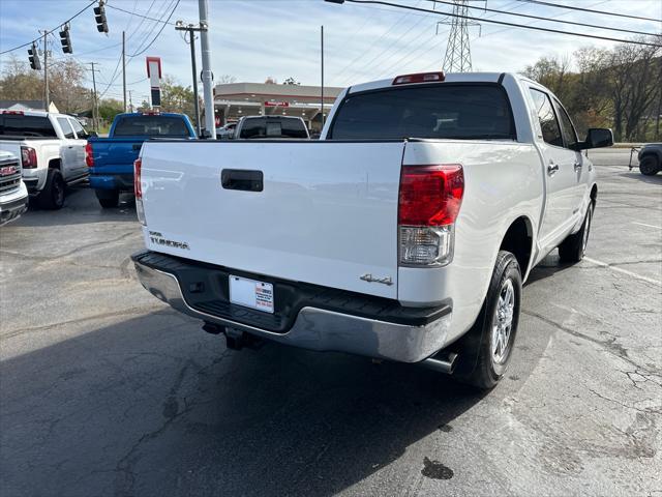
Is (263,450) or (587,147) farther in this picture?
(587,147)

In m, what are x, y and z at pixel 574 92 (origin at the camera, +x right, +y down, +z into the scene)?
(32.34, -20.67, 65.88)

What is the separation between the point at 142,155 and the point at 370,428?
7.34 ft

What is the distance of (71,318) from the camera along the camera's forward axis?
4.76m

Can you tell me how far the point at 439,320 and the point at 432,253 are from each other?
333 millimetres

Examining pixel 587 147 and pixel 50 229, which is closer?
pixel 587 147

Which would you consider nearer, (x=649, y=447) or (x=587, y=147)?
(x=649, y=447)

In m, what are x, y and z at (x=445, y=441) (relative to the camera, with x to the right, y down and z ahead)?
(0.65, 1.10, 2.83)

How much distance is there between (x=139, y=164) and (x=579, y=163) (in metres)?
4.48

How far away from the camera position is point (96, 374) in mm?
3648

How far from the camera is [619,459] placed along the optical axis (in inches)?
105

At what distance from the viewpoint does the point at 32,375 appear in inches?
144

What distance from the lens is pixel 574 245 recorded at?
6.47 meters

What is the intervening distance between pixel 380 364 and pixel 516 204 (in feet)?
5.02

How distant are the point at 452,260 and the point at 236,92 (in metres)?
49.7

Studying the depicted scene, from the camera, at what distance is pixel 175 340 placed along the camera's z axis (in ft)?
13.8

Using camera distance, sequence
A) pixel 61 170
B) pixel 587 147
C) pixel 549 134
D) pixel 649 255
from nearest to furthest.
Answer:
1. pixel 549 134
2. pixel 587 147
3. pixel 649 255
4. pixel 61 170

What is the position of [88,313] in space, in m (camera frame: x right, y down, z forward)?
(-2.39, 0.64, 4.89)

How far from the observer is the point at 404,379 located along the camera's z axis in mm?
3533

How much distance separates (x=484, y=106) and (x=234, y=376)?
2.85 meters

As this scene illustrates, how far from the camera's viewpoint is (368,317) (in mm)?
2336

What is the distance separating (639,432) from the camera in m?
2.92

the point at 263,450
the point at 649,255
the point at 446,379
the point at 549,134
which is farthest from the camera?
the point at 649,255
